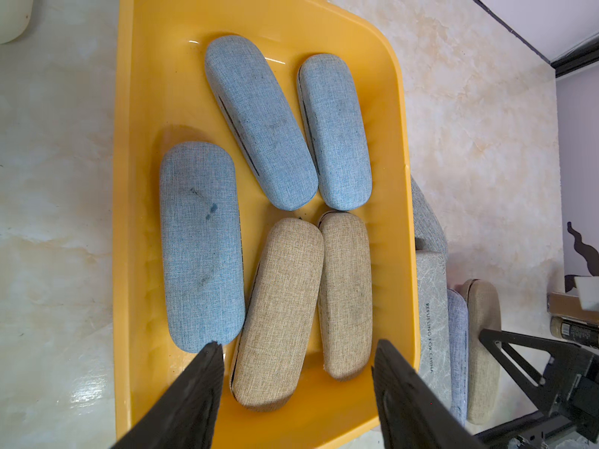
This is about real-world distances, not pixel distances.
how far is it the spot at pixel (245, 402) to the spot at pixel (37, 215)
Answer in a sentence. The spot at pixel (245, 402) and the spot at pixel (37, 215) are 0.208 metres apart.
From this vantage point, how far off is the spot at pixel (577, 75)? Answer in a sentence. From the viewpoint of this photo, the spot at pixel (577, 75) is 0.634 metres away.
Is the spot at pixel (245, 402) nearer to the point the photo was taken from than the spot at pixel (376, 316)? Yes
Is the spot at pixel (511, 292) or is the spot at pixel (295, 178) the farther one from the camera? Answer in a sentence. Between the spot at pixel (511, 292) and the spot at pixel (295, 178), the more distant from the lens is the spot at pixel (511, 292).
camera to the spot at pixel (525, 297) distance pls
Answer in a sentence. From the lens, the spot at pixel (525, 297) is about 0.489 metres away.
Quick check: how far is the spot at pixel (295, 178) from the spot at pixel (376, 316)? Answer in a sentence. The spot at pixel (376, 316) lies at a distance from the spot at pixel (295, 178) of about 0.165 metres.
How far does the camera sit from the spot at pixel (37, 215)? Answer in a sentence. The camera is separated from the spot at pixel (37, 215) by 0.177 metres.
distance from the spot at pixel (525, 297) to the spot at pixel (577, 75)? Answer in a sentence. The real-world distance between the spot at pixel (525, 297) and the spot at pixel (577, 75) is approximately 0.567 metres.
